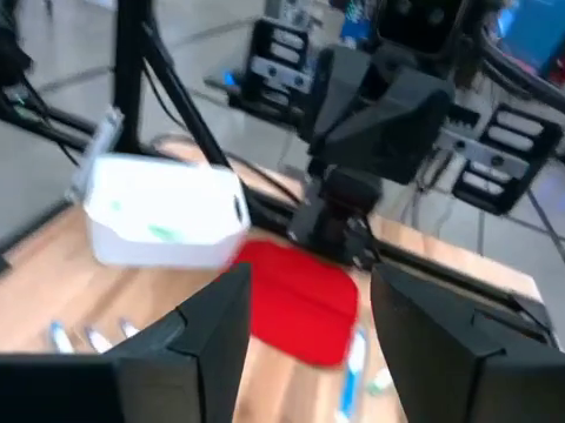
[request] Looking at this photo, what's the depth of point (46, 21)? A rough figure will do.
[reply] 320 cm
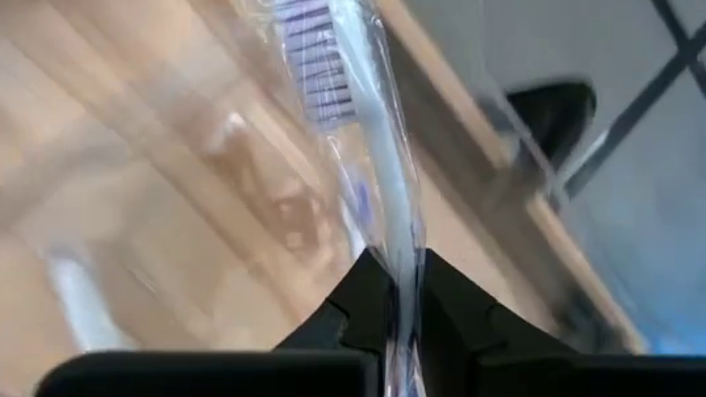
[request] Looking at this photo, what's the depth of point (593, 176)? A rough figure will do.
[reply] 145 cm
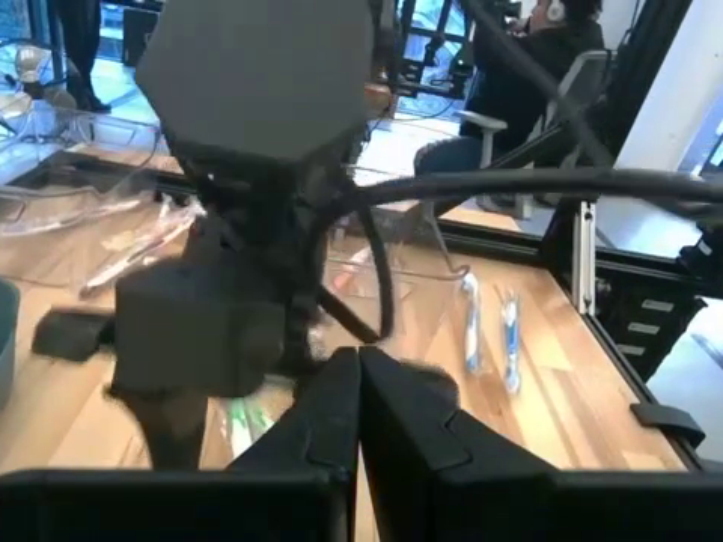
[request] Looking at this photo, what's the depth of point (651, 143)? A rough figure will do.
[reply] 410 cm
